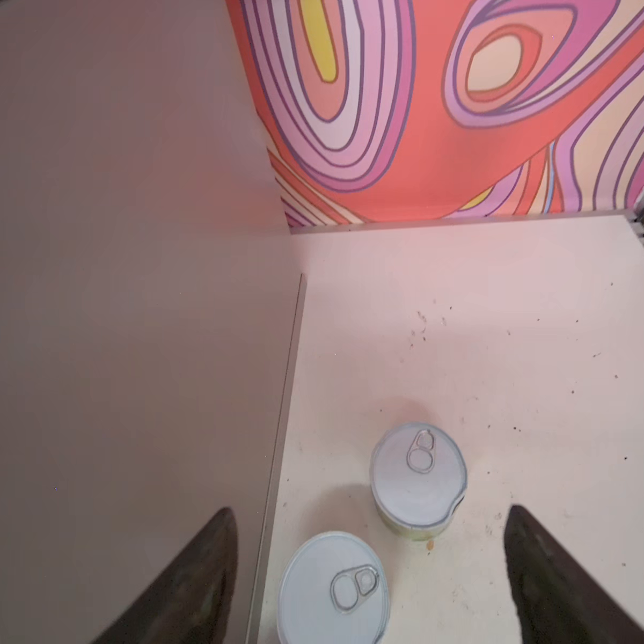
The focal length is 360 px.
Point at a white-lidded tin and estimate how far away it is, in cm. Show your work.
Position in the image: (333, 593)
Edge pixels: (279, 587), (387, 587)
Apparent size = 387 − 279 = 108 px
Real size ≈ 7.2 cm
Depth = focal length × real size ÷ apparent size = 360 × 7.2 ÷ 108 = 24.0 cm
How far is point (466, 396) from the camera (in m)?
0.377
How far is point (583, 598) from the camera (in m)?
0.064
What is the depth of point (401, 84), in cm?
43.3
